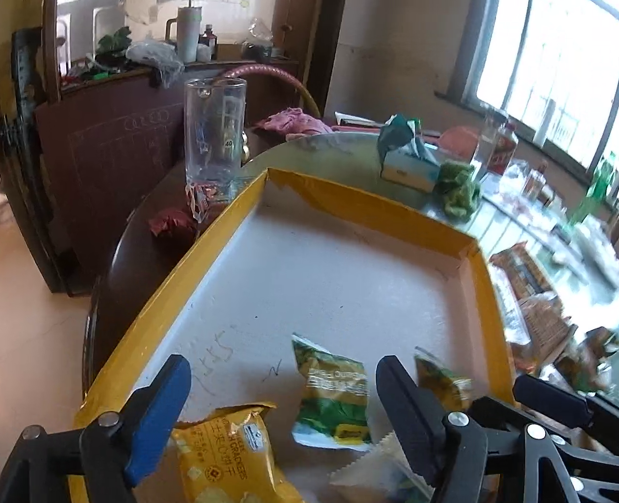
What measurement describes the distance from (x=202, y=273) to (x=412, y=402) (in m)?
0.165

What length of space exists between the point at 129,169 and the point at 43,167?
0.345m

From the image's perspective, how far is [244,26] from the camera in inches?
43.14

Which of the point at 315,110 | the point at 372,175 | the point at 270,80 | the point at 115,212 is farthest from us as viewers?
the point at 315,110

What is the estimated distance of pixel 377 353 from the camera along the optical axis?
194mm

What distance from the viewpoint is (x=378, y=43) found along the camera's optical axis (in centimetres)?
147.4

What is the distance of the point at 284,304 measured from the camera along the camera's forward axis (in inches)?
8.26

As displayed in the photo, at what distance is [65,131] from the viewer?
0.683 metres

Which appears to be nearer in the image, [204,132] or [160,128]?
[204,132]

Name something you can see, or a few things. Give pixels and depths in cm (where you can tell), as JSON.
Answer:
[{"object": "yellow-rimmed tray", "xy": [364, 209], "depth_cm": 29.0}, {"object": "glossy yellow cracker packet", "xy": [234, 474], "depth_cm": 9.6}, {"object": "crinkled green foil pea packet", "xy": [333, 402], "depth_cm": 13.5}, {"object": "tall clear plastic jug", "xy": [215, 141]}]

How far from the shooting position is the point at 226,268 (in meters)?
0.222

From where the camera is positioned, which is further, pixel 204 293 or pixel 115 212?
pixel 115 212

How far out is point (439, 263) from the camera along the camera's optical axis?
0.283 meters

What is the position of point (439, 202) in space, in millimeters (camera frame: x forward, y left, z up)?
(415, -196, 76)

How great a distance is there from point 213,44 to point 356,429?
1.392 m

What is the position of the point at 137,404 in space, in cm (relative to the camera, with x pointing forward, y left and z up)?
(6.8, 5.0, -4.5)

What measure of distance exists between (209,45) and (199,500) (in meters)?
1.402

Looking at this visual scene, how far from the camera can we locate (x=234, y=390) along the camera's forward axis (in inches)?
6.04
